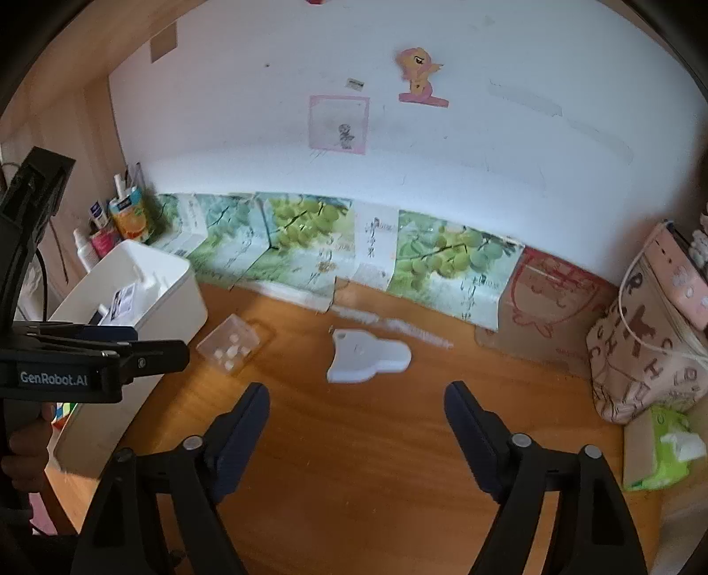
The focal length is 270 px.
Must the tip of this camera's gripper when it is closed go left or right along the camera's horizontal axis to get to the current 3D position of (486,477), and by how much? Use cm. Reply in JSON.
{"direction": "right", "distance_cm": 3.7}

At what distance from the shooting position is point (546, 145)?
187 millimetres

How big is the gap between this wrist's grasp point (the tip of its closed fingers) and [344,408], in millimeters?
143

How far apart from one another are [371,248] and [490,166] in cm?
19.4

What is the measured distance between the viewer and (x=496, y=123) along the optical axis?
195 millimetres

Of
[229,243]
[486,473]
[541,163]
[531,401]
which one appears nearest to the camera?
[486,473]

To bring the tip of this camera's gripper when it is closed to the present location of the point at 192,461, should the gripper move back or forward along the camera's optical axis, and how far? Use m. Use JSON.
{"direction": "back", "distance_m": 0.070}

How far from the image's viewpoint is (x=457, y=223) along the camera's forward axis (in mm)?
291

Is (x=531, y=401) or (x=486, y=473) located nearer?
(x=486, y=473)

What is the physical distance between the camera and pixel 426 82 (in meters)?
0.189

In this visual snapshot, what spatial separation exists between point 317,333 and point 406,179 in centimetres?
20.6

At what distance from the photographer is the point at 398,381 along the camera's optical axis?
27.8 centimetres

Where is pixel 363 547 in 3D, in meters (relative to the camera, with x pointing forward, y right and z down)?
(0.168, 0.004, 0.200)

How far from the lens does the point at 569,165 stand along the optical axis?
18.8cm

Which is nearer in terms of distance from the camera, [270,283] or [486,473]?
[486,473]

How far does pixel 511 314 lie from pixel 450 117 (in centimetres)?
26.0

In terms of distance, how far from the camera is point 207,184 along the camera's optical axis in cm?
37.6

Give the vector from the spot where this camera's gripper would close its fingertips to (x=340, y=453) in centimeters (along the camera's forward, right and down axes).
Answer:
(9.9, -1.8, 9.3)

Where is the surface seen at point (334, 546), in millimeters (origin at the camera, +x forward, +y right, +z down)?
(168, -20, 200)

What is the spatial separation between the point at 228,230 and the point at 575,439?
24.13 inches

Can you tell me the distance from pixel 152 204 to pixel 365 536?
0.712 meters

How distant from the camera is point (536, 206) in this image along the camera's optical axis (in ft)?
0.781

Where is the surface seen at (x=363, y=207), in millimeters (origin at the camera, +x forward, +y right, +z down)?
(325, 7, -131)

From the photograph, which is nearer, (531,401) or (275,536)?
(275,536)

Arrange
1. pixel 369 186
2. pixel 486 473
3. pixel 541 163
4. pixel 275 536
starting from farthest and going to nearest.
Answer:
pixel 369 186
pixel 541 163
pixel 275 536
pixel 486 473

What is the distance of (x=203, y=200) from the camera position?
0.405m

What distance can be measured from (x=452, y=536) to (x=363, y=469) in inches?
4.22
